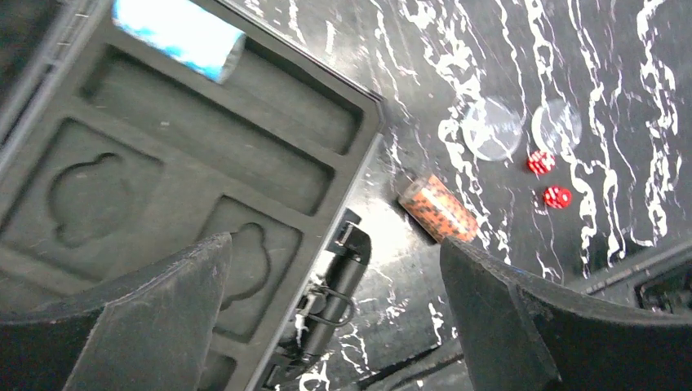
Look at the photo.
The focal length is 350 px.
State whether the red die at (541, 159) appears left or right of the gripper. Right!
In the direction the gripper is pointing, how far off is the red die at (541, 159)? The red die at (541, 159) is 18.4cm ahead.
